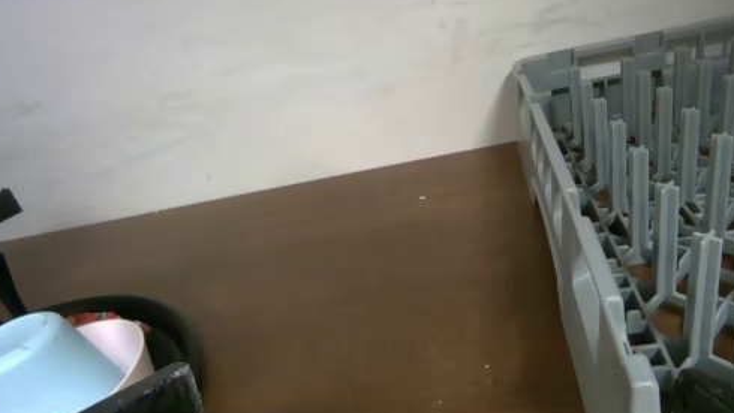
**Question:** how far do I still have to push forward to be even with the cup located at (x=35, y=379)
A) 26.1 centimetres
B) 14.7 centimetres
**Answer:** B) 14.7 centimetres

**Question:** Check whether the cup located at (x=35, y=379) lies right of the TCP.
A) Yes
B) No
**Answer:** B) No

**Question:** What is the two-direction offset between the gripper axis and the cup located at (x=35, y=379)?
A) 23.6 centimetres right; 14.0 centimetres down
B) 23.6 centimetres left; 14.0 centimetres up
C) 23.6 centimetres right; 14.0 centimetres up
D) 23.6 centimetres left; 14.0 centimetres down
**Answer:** D) 23.6 centimetres left; 14.0 centimetres down

